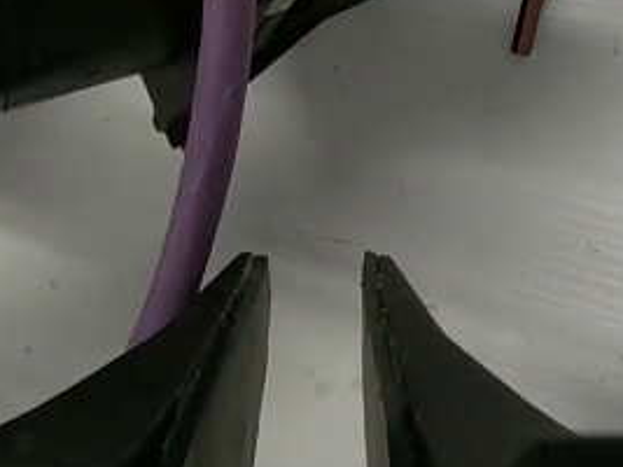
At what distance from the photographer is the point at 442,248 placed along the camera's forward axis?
0.318 meters

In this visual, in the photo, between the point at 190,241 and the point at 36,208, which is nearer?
the point at 190,241

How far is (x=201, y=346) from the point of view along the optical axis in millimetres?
105

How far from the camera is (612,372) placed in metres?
0.289

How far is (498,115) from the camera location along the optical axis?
0.304 m

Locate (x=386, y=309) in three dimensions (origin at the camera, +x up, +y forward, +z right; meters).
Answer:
(-0.010, 0.117, 0.010)

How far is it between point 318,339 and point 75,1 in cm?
17.5

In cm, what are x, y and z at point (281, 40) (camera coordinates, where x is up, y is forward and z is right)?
(6.2, 29.3, -1.0)

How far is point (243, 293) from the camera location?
0.133 m

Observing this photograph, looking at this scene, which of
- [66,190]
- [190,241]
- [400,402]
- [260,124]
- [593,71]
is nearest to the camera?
[400,402]

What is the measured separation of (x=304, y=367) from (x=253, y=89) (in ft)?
0.355

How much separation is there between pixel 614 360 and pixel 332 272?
0.106m

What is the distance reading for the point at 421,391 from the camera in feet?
0.298

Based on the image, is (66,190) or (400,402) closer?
(400,402)

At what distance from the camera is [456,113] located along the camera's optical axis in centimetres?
31.1

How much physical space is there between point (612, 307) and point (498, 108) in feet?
0.245

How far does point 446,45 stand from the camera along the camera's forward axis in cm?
31.2

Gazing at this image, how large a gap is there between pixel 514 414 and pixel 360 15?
0.262m

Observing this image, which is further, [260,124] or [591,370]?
[260,124]

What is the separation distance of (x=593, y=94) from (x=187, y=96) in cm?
13.0

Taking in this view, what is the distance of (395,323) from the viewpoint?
112 mm

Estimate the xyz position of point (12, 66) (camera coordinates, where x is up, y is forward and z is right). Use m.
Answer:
(0.038, 0.208, -0.068)

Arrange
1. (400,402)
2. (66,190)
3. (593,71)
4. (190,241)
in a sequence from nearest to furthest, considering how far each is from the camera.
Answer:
(400,402)
(190,241)
(593,71)
(66,190)
